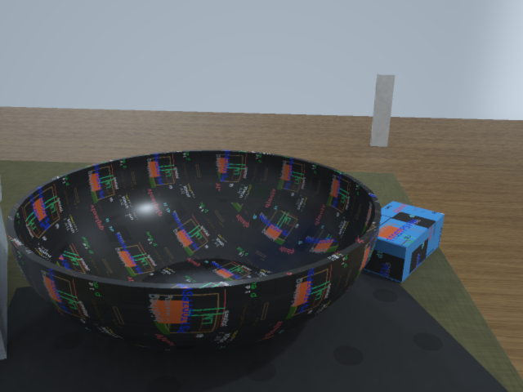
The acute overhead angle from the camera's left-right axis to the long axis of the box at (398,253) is 51 deg.
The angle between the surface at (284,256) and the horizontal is 31 deg.
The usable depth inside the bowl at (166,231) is 75 mm.
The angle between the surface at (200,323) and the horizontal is 77 deg.
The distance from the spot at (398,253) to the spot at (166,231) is 188 mm.
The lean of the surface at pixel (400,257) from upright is 0 deg.
